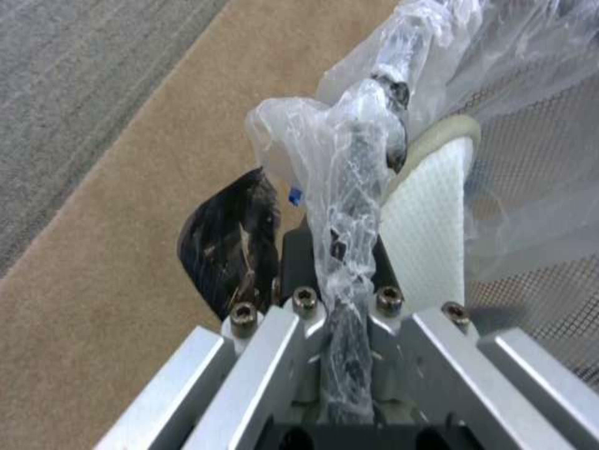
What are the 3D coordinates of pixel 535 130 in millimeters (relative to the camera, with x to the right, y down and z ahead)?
(135, -41, 170)

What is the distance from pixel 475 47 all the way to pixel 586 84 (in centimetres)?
7.2

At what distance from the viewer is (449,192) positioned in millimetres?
148

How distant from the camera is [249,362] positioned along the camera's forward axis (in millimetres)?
75

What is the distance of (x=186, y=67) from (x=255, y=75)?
12.5cm

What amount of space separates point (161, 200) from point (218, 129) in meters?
0.136

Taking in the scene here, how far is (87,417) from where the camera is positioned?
1.060 ft

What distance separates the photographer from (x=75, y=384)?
33.1 cm

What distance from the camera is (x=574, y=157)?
16.9cm

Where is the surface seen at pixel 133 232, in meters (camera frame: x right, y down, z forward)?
(-0.227, 0.006, 0.410)

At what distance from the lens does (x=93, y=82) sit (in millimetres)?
490

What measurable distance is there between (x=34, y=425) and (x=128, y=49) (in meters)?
0.452

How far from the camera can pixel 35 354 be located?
1.088ft

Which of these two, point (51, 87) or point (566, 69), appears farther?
point (51, 87)

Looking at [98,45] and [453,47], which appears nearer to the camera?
[453,47]

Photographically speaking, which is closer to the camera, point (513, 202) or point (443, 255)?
point (443, 255)

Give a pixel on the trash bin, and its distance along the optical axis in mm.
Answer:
(517,155), 180 mm

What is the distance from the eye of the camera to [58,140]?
1.434ft
